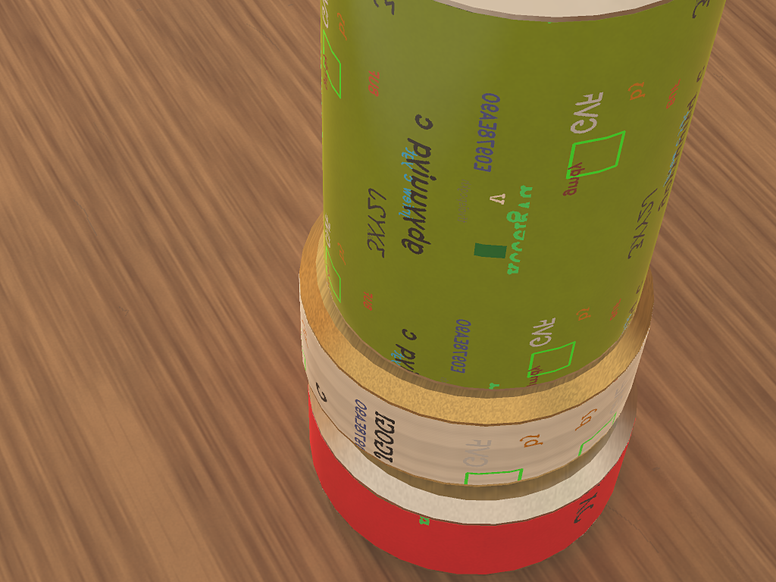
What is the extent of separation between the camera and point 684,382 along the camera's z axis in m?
0.373

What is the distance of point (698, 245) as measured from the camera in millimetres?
407

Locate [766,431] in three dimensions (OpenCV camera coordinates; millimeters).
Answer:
(106, 40, 364)

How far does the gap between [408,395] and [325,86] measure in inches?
2.92

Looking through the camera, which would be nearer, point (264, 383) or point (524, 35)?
point (524, 35)

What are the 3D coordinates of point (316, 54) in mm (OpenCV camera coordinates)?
(-25, -84, 458)

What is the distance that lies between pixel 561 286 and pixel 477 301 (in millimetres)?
17

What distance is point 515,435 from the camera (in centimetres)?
28.8

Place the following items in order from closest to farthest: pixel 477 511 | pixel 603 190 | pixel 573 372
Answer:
pixel 603 190 < pixel 573 372 < pixel 477 511

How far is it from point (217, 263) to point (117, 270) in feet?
0.099

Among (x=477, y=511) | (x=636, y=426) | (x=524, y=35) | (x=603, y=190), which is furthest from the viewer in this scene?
(x=636, y=426)

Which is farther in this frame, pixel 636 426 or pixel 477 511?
pixel 636 426

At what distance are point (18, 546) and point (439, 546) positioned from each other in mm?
109

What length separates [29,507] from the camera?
0.342m

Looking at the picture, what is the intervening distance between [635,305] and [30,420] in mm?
173

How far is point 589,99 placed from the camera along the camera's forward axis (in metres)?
0.215

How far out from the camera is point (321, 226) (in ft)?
1.032

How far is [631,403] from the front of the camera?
1.079 feet

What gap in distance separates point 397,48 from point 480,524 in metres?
0.135

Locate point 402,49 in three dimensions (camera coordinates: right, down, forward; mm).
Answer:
(2, -40, 215)

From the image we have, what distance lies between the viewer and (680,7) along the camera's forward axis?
0.208 meters

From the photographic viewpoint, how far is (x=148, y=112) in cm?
43.7
